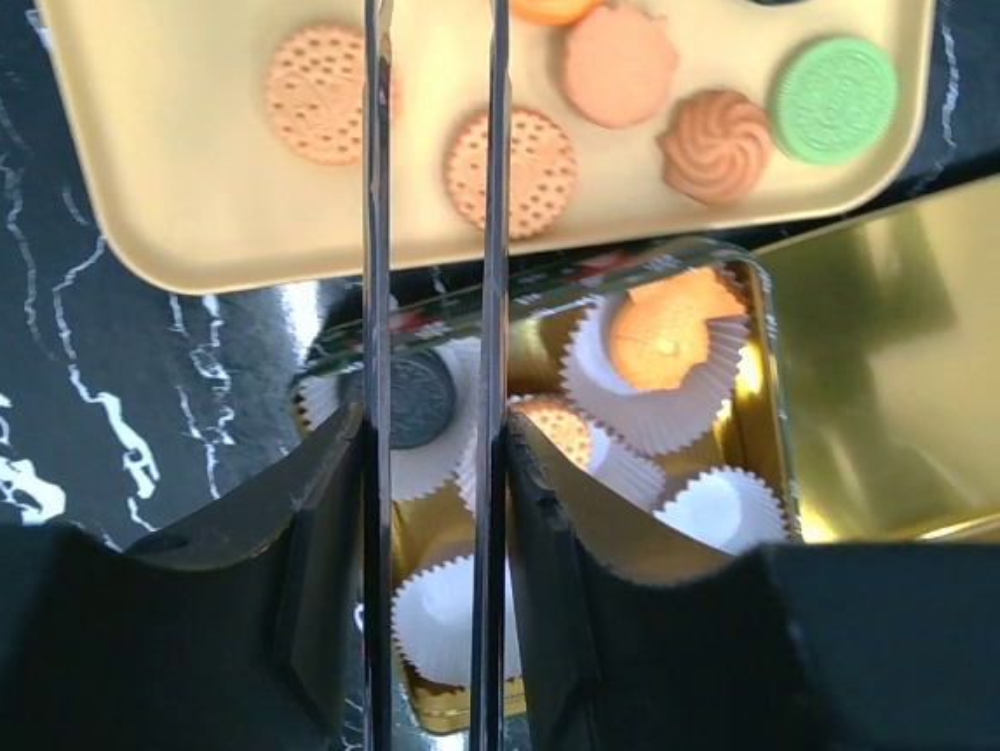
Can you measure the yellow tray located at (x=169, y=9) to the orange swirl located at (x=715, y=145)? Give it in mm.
202 mm.
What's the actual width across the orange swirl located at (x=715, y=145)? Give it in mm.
39 mm.
